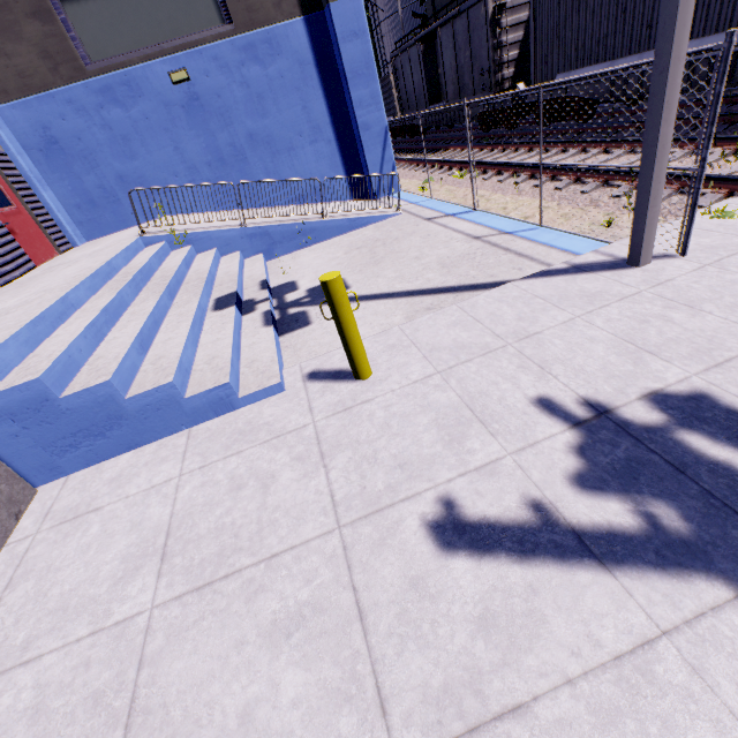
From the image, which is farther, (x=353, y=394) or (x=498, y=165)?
(x=498, y=165)

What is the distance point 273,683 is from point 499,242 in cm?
664

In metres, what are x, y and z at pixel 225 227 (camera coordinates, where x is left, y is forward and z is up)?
(3.61, 9.28, 3.55)

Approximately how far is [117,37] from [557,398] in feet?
44.6

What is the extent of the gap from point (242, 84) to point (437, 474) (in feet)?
41.1

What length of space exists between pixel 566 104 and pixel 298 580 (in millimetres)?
16293

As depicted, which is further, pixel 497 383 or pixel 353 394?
pixel 353 394

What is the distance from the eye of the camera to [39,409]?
3643 mm

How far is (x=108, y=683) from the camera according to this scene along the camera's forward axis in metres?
2.21

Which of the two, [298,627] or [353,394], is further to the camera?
[353,394]

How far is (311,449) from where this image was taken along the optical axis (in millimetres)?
3391

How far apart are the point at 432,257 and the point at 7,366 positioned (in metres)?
6.10

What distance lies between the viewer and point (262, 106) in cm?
1093

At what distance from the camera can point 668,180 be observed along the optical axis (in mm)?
6223

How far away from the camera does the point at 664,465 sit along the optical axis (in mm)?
2400

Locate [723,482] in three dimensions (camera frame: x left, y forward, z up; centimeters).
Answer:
(-213, 222, -68)

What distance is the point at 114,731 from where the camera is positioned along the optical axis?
2006mm

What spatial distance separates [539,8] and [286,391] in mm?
15927

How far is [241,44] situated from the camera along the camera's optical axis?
1014 cm

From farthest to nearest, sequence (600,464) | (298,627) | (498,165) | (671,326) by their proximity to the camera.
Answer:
(498,165)
(671,326)
(600,464)
(298,627)

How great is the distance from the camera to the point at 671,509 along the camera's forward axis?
218 cm

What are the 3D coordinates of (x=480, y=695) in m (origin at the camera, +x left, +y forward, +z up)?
(-0.52, 1.74, -1.54)

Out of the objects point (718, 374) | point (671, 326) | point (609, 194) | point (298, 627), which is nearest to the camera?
point (298, 627)
